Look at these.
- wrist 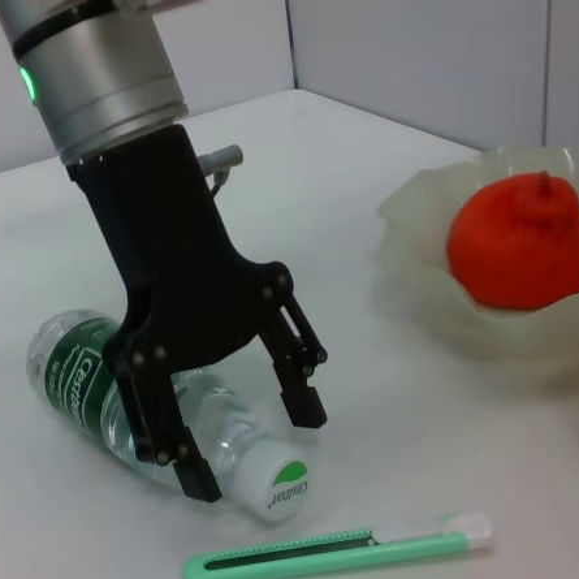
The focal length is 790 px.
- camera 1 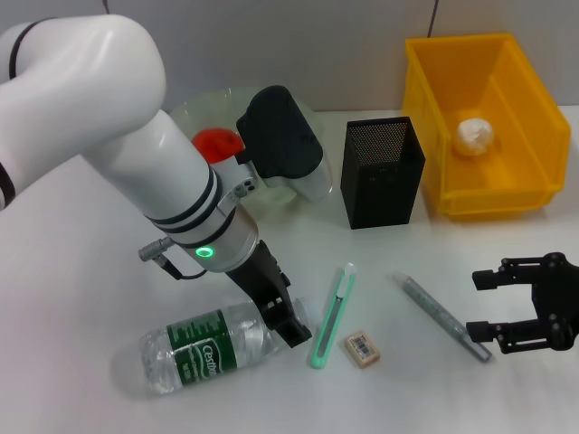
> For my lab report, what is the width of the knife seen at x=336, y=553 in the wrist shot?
0.016 m
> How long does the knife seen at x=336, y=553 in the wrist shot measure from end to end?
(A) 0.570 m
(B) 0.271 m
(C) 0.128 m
(C)
